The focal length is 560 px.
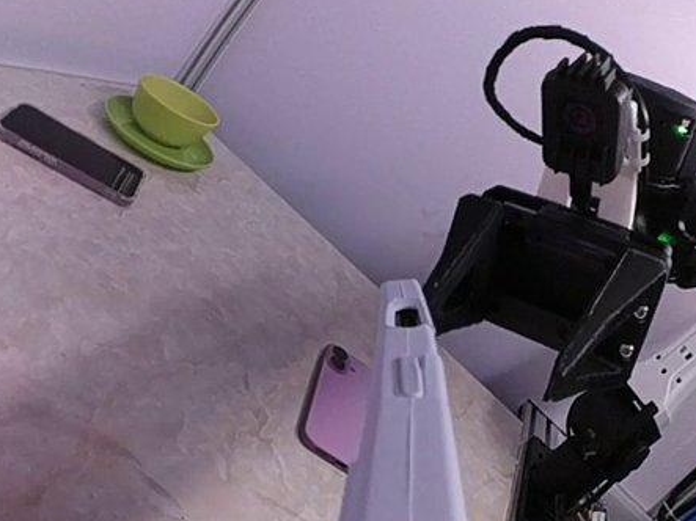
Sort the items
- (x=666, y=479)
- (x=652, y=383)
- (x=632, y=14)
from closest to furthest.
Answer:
1. (x=652, y=383)
2. (x=632, y=14)
3. (x=666, y=479)

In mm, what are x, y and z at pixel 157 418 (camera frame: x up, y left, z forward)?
(-91, 114, 309)

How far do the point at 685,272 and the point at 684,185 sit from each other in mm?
63

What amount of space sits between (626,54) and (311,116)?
0.459 m

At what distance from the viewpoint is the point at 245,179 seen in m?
0.723

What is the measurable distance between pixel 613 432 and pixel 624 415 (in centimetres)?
2.1

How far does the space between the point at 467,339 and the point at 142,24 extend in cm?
64.3

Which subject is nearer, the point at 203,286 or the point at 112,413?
the point at 112,413

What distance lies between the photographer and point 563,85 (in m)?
0.204

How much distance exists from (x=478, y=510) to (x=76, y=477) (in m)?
0.339

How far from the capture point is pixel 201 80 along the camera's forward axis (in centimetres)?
87.8

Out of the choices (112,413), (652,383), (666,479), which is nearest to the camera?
(112,413)

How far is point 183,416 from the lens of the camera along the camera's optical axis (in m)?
0.323

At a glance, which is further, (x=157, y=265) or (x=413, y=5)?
(x=413, y=5)

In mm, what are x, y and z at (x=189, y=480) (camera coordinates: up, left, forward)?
(-121, 90, 284)

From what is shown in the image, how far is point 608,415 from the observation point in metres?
0.484

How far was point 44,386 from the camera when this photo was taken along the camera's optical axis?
26.9cm

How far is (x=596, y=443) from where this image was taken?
49.2 centimetres

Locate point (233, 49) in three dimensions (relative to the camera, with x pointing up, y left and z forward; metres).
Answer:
(0.345, 0.190, 0.853)

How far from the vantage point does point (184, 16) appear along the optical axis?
30.02 inches

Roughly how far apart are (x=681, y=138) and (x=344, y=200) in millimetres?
576

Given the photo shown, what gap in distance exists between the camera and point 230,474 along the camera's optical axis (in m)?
0.309

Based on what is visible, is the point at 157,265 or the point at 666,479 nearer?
the point at 157,265
